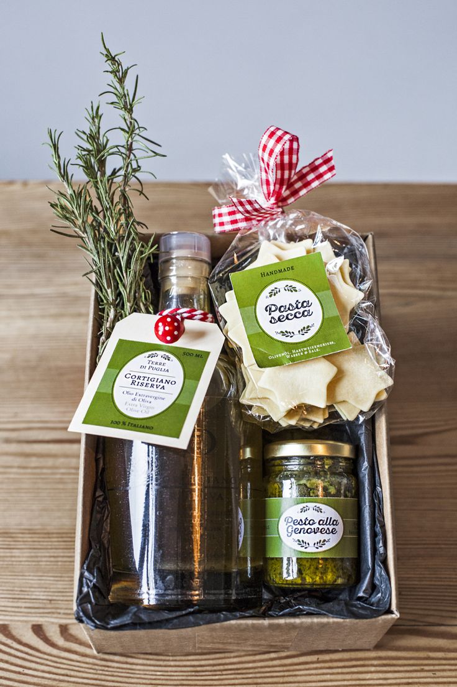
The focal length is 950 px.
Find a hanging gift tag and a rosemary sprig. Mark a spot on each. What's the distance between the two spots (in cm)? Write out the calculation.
Hanging gift tag: at (149, 383), depth ≈ 60.7 cm
Rosemary sprig: at (108, 199), depth ≈ 64.8 cm
Difference in the image plane ≈ 12.7 cm
Depth difference = 64.8 - 60.7 = 4.1 cm
Distance = sqrt(difference in the image plane^2 + depth difference^2) = sqrt(12.7^2 + 4.1^2) = 13.3 cm
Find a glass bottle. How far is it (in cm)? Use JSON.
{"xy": [179, 482], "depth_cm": 61.5}
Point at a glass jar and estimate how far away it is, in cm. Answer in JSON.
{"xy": [310, 515], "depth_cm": 61.0}
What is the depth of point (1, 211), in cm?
81.6
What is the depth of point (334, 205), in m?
0.821
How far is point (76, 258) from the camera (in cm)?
79.6
